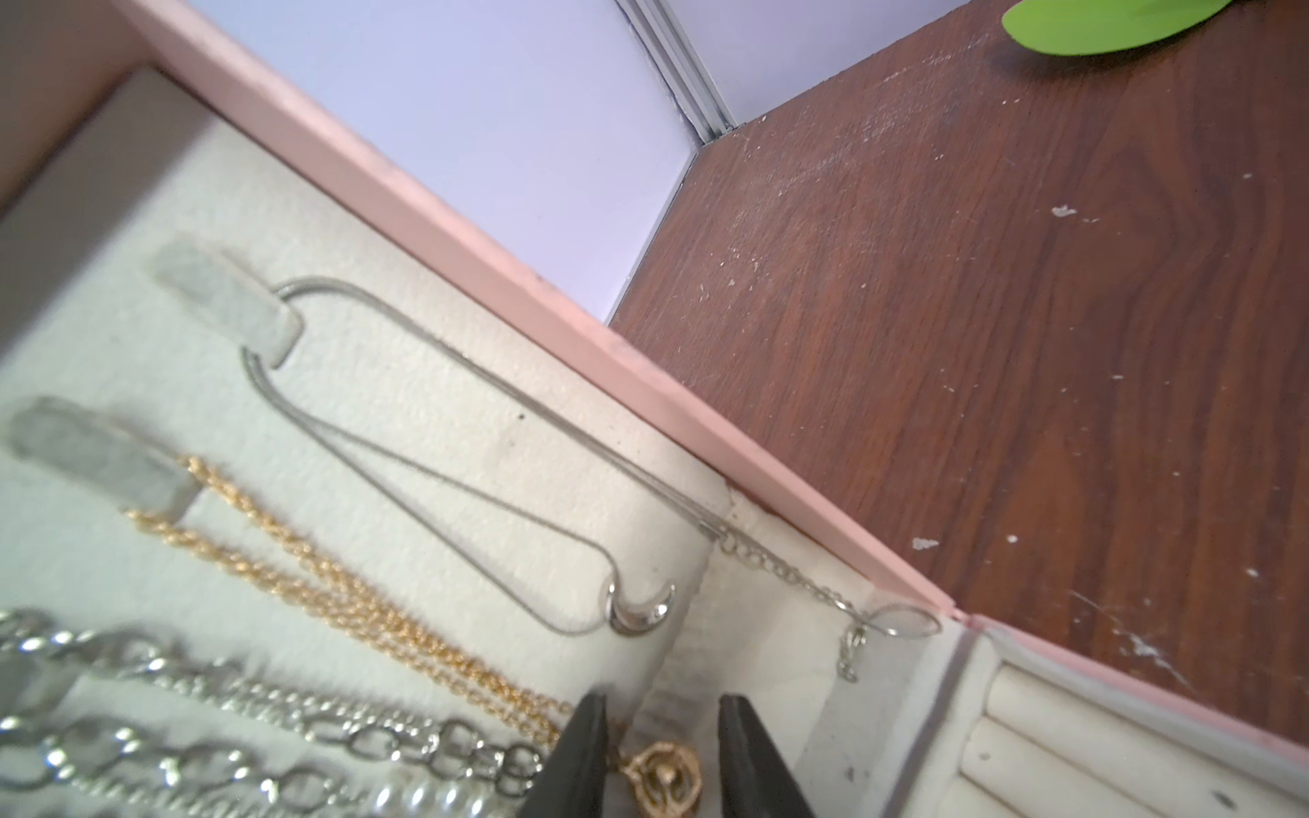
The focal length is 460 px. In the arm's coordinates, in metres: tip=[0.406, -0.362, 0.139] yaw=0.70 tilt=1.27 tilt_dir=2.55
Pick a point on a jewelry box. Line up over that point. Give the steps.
Jewelry box: pixel (438, 435)
Where the gripper would land: (786, 736)
Error right in the image ≈ -0.001 m
Error up in the image ≈ 0.031 m
Image right, in the arm's axes = (cos(yaw), sin(yaw)) = (cos(0.70), sin(0.70)) = (0.765, 0.644)
Image up, in the arm's axes = (-sin(yaw), cos(yaw)) = (-0.644, 0.765)
Move = error right × image right + error up × image up = -0.001 × (0.765, 0.644) + 0.031 × (-0.644, 0.765) = (-0.021, 0.023) m
New position = tip + move = (0.406, -0.362) + (-0.021, 0.023) = (0.385, -0.339) m
Distance to move = √((-0.021)² + 0.023²) = 0.031 m
Lined up to begin with (within 0.02 m)? 0.031 ≥ 0.02, so no
